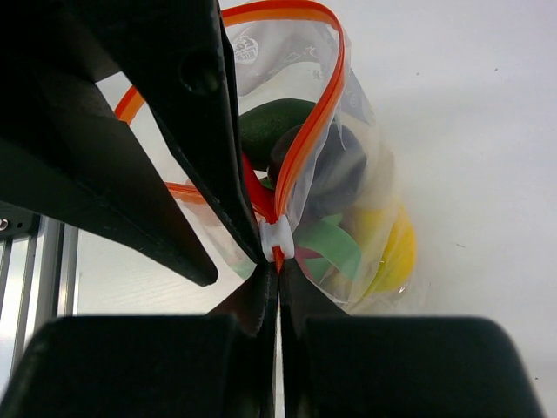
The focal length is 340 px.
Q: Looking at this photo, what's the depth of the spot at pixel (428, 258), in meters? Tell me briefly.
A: The distance from the camera to the spot at pixel (428, 258) is 0.330 m.
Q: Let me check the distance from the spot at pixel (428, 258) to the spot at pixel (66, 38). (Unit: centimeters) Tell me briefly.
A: Going straight from the spot at pixel (428, 258) to the spot at pixel (66, 38) covers 32.7 cm.
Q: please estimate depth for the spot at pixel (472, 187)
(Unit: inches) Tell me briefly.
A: Seen from the camera, the spot at pixel (472, 187) lies at a depth of 13.9 in.
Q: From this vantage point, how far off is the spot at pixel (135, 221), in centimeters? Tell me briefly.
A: The z-distance from the camera to the spot at pixel (135, 221) is 8.8 cm.
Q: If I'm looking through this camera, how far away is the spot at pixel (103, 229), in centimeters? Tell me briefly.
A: In this image, the depth of the spot at pixel (103, 229) is roughly 8.5 cm.
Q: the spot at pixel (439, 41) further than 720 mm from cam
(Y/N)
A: N
